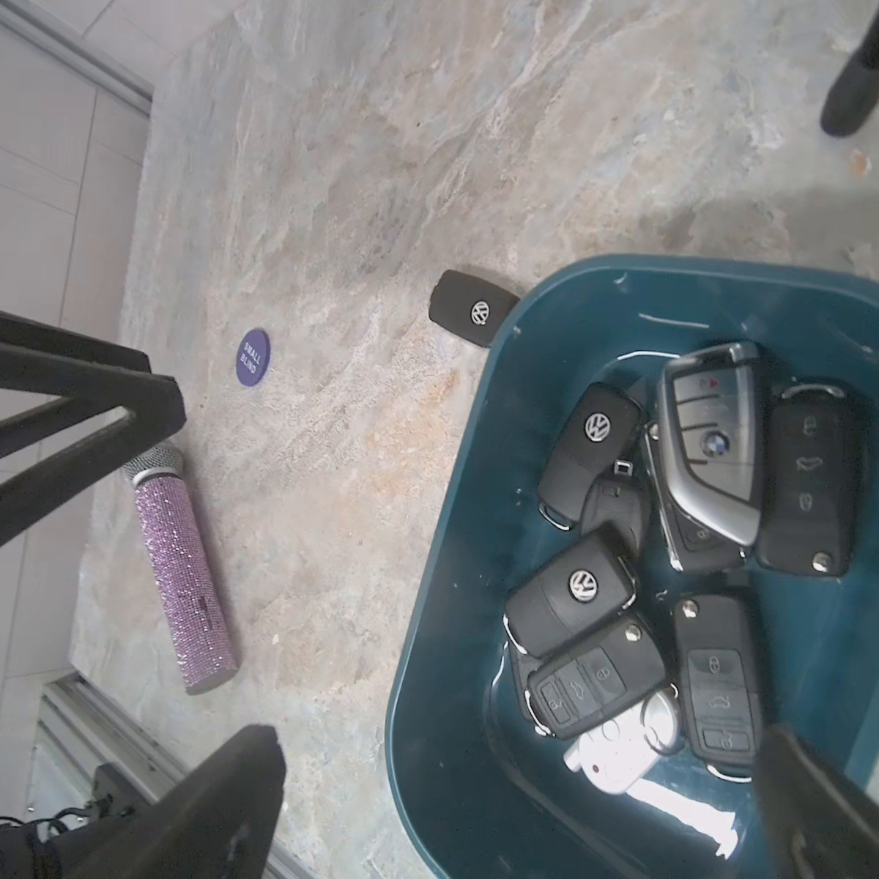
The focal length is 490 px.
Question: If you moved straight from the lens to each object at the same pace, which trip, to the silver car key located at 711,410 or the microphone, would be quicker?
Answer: The silver car key.

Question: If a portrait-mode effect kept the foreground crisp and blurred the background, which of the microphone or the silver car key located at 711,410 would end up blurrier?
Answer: The microphone.

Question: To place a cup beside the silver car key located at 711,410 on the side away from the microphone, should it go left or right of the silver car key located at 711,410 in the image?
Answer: Right.

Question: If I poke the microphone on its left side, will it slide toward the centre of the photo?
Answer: Yes.

